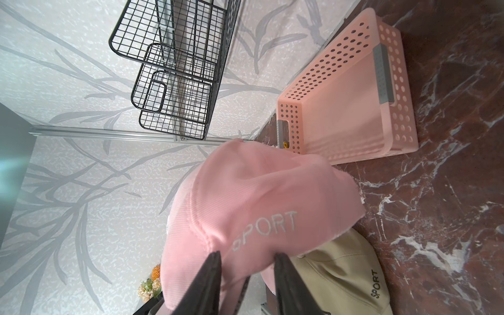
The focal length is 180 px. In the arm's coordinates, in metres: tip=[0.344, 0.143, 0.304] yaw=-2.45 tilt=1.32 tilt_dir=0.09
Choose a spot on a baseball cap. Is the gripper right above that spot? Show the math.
Baseball cap: pixel (340, 271)
Where the gripper would land: right of the picture
Error right in the picture ~ -0.170 m
Error up in the picture ~ -0.106 m
Picture right, in the arm's axes = (cos(yaw), sin(yaw)) = (cos(-2.45), sin(-2.45)) = (-0.770, -0.638)
Picture up, in the arm's axes = (-sin(yaw), cos(yaw)) = (0.638, -0.770)
Move = error right * picture right + error up * picture up = -0.170 * (-0.770, -0.638) + (-0.106) * (0.638, -0.770) = (0.063, 0.190) m
Target = tip + move = (0.344, 0.143) + (0.063, 0.190) = (0.407, 0.333) m
Length of the move = sqrt(0.063**2 + 0.190**2) = 0.200 m
Lined up (within 0.02 m)? 0.200 >= 0.02, so no
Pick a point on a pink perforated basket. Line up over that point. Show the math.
Pink perforated basket: pixel (336, 118)
Where the gripper would land: right of the picture
Error right in the picture ~ -0.221 m
Error up in the picture ~ 0.175 m
Picture right, in the arm's axes = (cos(yaw), sin(yaw)) = (cos(-2.45), sin(-2.45)) = (-0.770, -0.638)
Picture up, in the arm's axes = (-sin(yaw), cos(yaw)) = (0.638, -0.770)
Move = error right * picture right + error up * picture up = -0.221 * (-0.770, -0.638) + 0.175 * (0.638, -0.770) = (0.282, 0.006) m
Target = tip + move = (0.344, 0.143) + (0.282, 0.006) = (0.626, 0.149) m
Length of the move = sqrt(0.282**2 + 0.006**2) = 0.282 m
Lined up already (within 0.02 m)? 0.282 >= 0.02, so no
